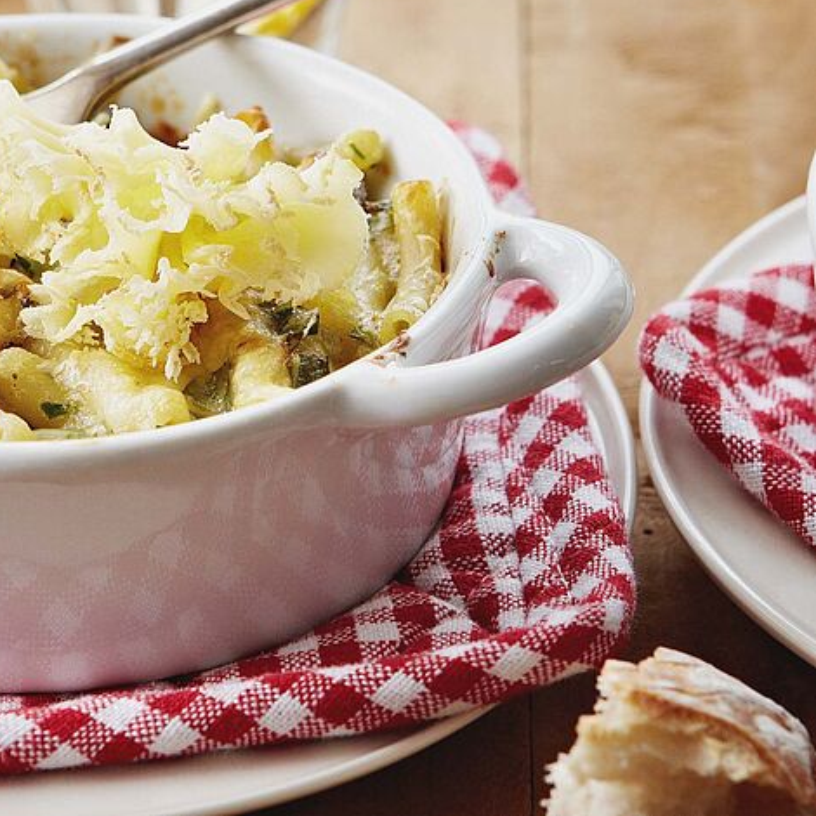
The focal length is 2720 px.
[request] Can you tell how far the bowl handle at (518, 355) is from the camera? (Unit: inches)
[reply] ~20.2 inches
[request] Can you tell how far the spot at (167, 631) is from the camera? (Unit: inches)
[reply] ~21.2 inches
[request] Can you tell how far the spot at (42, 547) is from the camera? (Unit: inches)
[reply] ~20.2 inches
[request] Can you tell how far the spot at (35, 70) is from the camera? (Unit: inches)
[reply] ~26.0 inches
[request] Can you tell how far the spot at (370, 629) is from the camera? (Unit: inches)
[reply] ~21.9 inches
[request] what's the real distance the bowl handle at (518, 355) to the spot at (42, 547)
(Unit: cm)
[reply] ~9.7 centimeters
